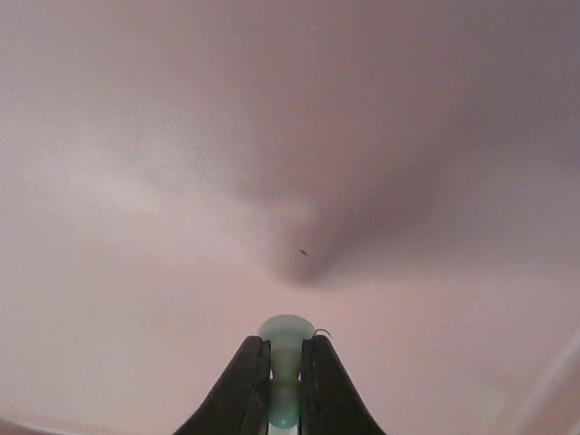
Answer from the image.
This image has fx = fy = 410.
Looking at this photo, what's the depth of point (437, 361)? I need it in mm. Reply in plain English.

From the lens, point (437, 361) is about 125 millimetres away.

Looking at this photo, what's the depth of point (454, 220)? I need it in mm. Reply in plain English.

From the lens, point (454, 220) is about 100 millimetres away.

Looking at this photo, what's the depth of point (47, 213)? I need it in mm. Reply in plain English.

From the lens, point (47, 213) is about 111 millimetres away.

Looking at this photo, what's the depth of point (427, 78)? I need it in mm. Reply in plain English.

From the lens, point (427, 78) is about 84 millimetres away.

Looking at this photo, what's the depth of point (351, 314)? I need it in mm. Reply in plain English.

From the lens, point (351, 314) is about 119 millimetres away.

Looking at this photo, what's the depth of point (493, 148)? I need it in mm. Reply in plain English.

From the lens, point (493, 148) is about 90 millimetres away.

